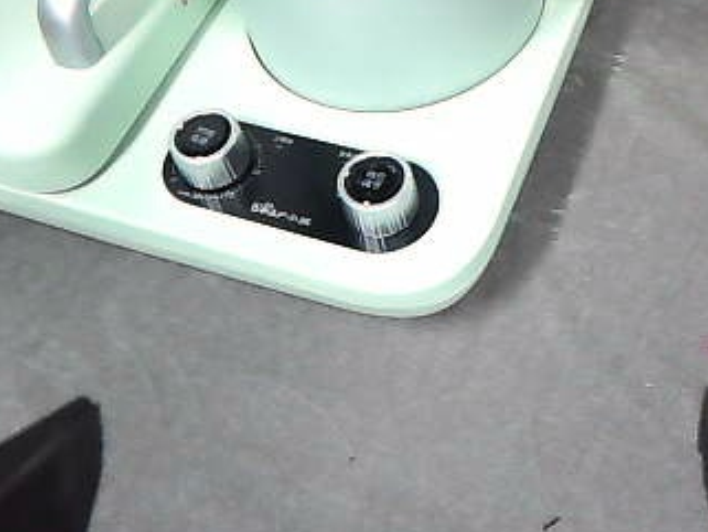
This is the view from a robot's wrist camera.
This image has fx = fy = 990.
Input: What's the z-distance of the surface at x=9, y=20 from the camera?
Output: The depth is 19.4 inches.
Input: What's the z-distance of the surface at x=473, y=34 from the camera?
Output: The depth is 17.1 inches.
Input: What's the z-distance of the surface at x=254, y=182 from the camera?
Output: The depth is 17.9 inches.
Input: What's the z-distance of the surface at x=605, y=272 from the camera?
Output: The depth is 18.2 inches.
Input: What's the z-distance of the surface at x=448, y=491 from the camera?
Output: The depth is 16.6 inches.
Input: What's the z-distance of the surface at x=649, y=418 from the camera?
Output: The depth is 16.6 inches.
